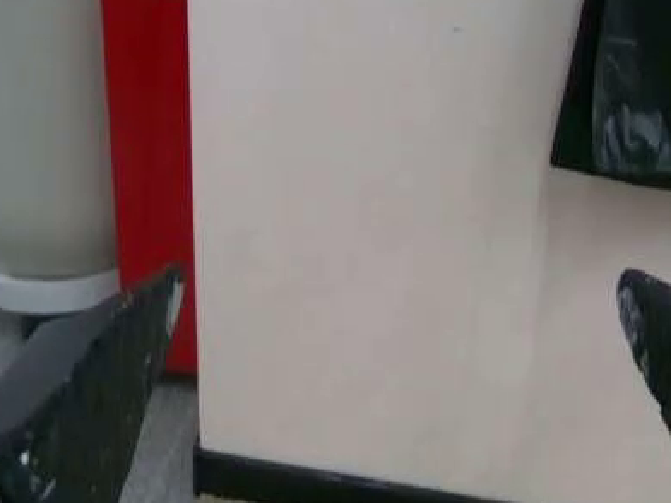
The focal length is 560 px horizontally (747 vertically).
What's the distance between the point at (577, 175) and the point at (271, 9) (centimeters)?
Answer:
34.7 centimeters
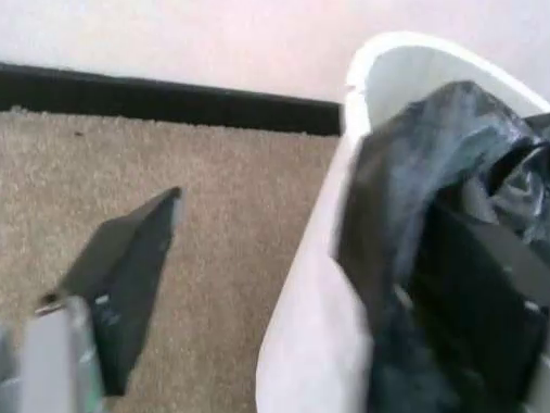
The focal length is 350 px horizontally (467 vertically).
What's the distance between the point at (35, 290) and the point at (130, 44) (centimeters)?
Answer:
25.0 centimeters
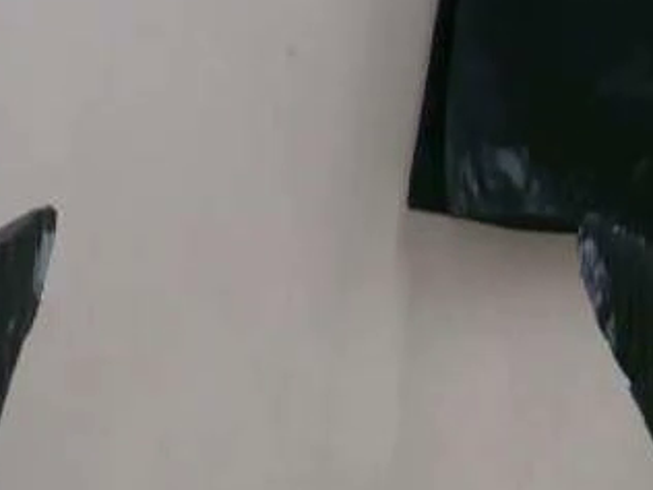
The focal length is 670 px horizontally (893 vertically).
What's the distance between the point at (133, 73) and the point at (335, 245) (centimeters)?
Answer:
21.3 centimeters
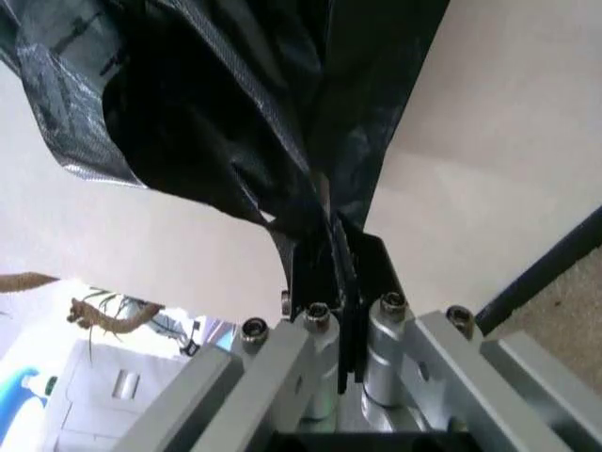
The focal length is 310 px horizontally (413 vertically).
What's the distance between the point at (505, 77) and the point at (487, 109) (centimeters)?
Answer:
3.1 centimeters
